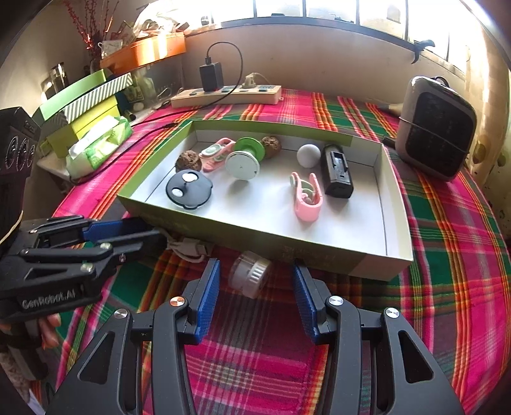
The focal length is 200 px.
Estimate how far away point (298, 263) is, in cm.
11.1
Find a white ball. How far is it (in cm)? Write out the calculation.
Location: (308, 155)
Edges: (296, 154), (320, 157)
Apparent size = √((320 − 296)² + (157 − 154)²) = 24 px
Physical size ≈ 2.4 cm
Distance = focal length × physical size ÷ apparent size = 200 × 2.4 ÷ 24 = 20.0 cm
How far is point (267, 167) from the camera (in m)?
0.205
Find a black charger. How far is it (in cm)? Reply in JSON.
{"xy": [211, 77], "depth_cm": 34.2}
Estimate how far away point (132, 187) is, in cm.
16.3
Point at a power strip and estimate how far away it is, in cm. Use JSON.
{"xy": [227, 94], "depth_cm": 34.3}
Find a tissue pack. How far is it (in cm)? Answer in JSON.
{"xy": [99, 145], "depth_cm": 23.9}
